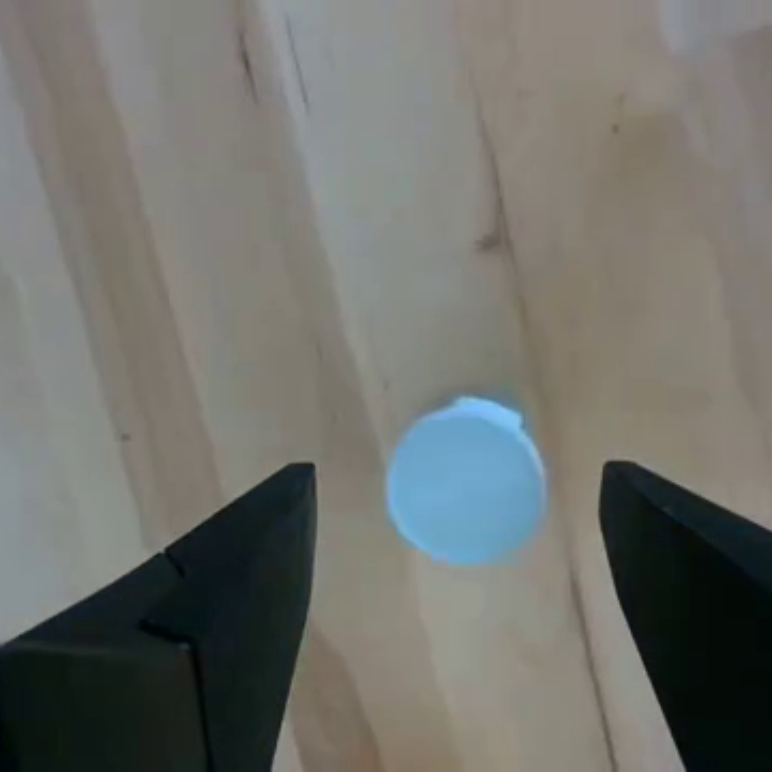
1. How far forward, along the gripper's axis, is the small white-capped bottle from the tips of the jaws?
0.008 m
